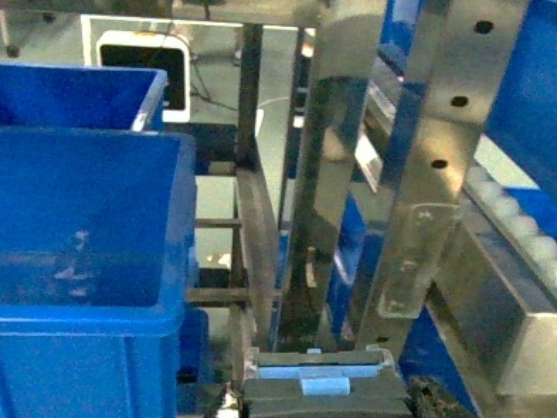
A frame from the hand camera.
* **the surface at (360, 20) distance to camera:** 16 in
* **the surface at (360, 20) to the surface at (159, 350) dist:** 10 in
* **the surface at (482, 129) camera depth:** 16 in
* **camera depth of the surface at (475, 21):** 14 in
* **the surface at (57, 377) distance from the surface at (482, 129):** 14 in
* **spatial distance the surface at (475, 21) to the surface at (326, 17):** 4 in
